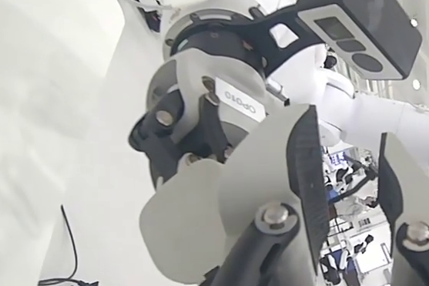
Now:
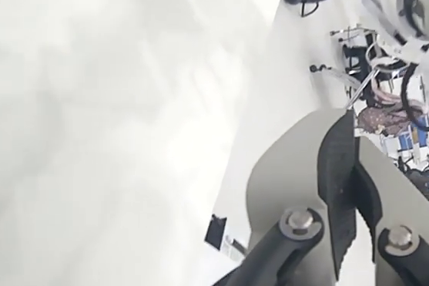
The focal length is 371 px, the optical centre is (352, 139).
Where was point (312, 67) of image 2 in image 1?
hidden
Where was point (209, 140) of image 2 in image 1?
[18, 217]
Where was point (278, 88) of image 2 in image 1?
hidden
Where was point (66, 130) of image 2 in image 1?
out of view
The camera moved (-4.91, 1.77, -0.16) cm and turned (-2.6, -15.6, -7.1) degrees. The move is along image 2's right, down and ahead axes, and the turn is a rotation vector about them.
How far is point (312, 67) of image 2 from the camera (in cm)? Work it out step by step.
Same point in image 1: hidden, so can't triangulate
Estimated depth ≈ 287.4 cm
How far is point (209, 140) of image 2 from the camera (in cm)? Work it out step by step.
Same point in image 1: (18, 217)
Lens distortion: too large to triangulate
Estimated depth ≈ 33.1 cm
